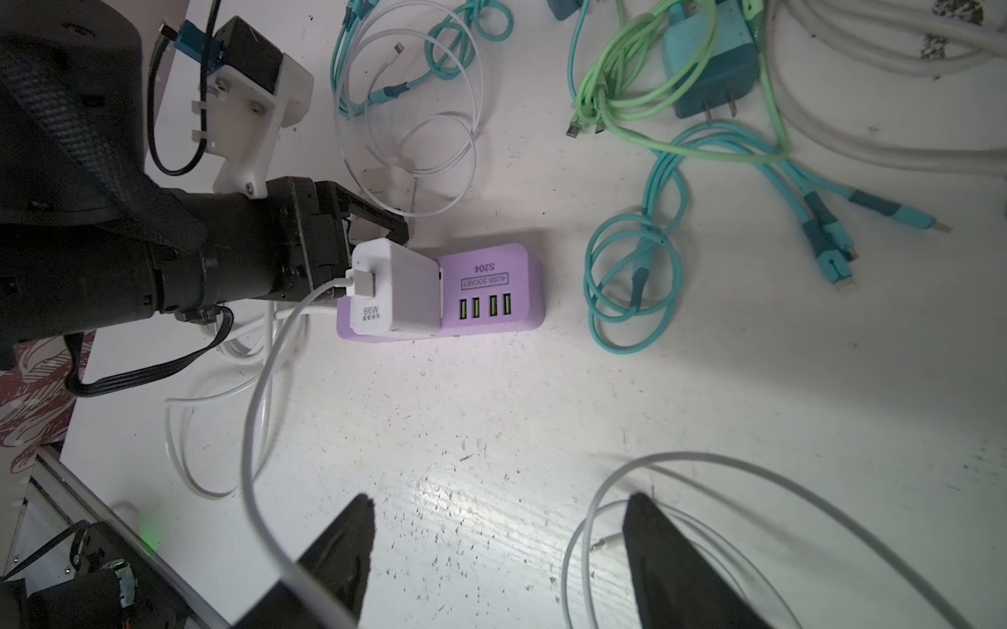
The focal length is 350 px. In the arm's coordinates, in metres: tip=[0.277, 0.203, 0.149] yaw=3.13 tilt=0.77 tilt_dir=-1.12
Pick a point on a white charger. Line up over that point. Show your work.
White charger: pixel (400, 313)
Spot straight below the gripper: (587, 439)
Offset right in the picture ≈ -0.089 m
Offset up in the picture ≈ 0.069 m
Picture right, in the arm's axes = (cos(yaw), sin(yaw)) = (cos(3.13), sin(3.13)) = (-1.000, 0.012)
Picture up, in the arm's axes = (-sin(yaw), cos(yaw)) = (-0.012, -1.000)
Move = offset right * picture right + offset up * picture up = -0.089 * (-1.000, 0.012) + 0.069 * (-0.012, -1.000) = (0.088, -0.070) m
Goal = tip + move = (0.277, 0.203) + (0.088, -0.070) = (0.365, 0.133) m
Length of the move = sqrt(0.088^2 + (-0.070)^2) = 0.112 m
Already lined up (within 0.02 m)? 0.112 >= 0.02, so no
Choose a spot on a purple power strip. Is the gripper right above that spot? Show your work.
Purple power strip: pixel (491, 280)
Spot straight below the gripper: (587, 439)
Offset right in the picture ≈ -0.050 m
Offset up in the picture ≈ 0.093 m
Picture right, in the arm's axes = (cos(yaw), sin(yaw)) = (cos(3.13), sin(3.13)) = (-1.000, 0.012)
Picture up, in the arm's axes = (-sin(yaw), cos(yaw)) = (-0.012, -1.000)
Move = offset right * picture right + offset up * picture up = -0.050 * (-1.000, 0.012) + 0.093 * (-0.012, -1.000) = (0.049, -0.094) m
Goal = tip + move = (0.277, 0.203) + (0.049, -0.094) = (0.326, 0.109) m
Length of the move = sqrt(0.049^2 + (-0.094)^2) = 0.106 m
Lined up (within 0.02 m)? 0.106 >= 0.02, so no
